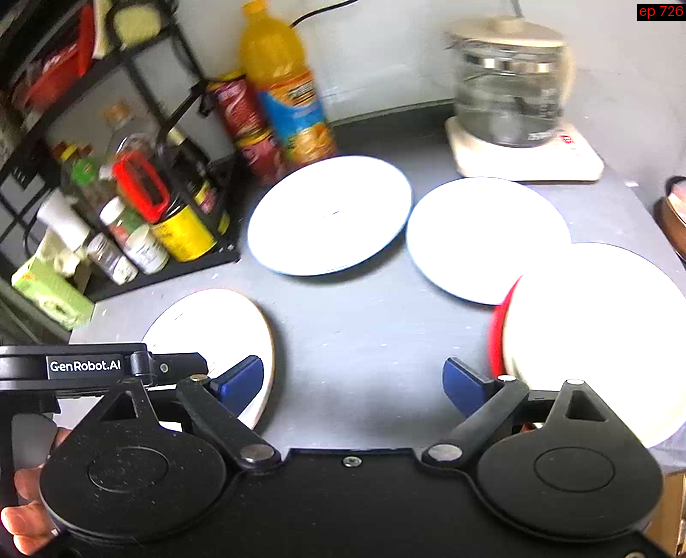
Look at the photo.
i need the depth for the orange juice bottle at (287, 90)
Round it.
33 centimetres

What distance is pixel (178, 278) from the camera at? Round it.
42 centimetres

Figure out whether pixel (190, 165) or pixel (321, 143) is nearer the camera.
pixel (190, 165)

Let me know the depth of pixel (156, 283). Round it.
43 centimetres

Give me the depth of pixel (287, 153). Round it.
42 centimetres

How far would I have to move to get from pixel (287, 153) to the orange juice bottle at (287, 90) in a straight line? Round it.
10 centimetres

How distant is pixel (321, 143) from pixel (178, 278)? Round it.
28 centimetres

